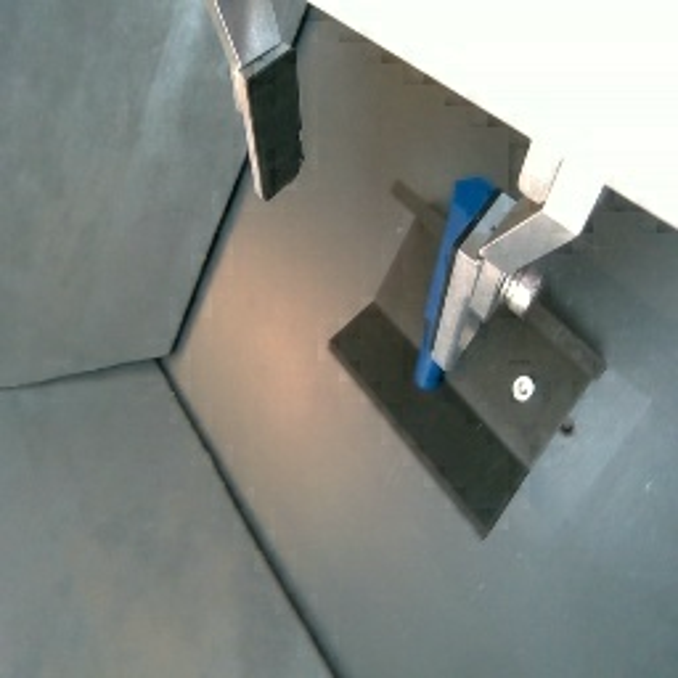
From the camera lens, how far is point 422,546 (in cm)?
26.2

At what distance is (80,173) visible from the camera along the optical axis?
0.33m

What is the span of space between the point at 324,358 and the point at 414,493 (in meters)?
0.09

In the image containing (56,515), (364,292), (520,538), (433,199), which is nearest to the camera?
(520,538)

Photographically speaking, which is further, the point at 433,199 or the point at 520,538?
the point at 433,199

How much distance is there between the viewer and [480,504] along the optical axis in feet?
0.70

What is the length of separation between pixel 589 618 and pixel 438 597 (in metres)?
0.08

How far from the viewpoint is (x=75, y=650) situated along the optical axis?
0.29 meters

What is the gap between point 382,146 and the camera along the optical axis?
0.912 feet

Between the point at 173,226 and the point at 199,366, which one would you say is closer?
the point at 173,226

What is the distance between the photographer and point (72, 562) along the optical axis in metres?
0.32

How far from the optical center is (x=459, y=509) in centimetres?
21.4

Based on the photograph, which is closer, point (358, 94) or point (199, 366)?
point (358, 94)

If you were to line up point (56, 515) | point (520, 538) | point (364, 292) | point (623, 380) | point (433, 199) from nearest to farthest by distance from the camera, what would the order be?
point (623, 380)
point (520, 538)
point (433, 199)
point (364, 292)
point (56, 515)

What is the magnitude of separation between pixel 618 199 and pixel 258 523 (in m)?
0.29

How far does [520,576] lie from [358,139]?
230 mm

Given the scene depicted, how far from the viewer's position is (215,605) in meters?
0.31

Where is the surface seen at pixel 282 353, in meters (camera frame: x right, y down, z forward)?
(-0.039, 0.009, 0.324)

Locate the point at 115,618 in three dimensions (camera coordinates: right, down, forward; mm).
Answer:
(-160, 156, 303)

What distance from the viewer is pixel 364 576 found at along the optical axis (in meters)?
0.28

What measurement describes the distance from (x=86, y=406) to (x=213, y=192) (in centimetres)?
19.2

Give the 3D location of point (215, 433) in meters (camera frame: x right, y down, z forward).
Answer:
(-0.102, 0.062, 0.363)

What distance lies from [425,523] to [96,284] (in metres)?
0.31
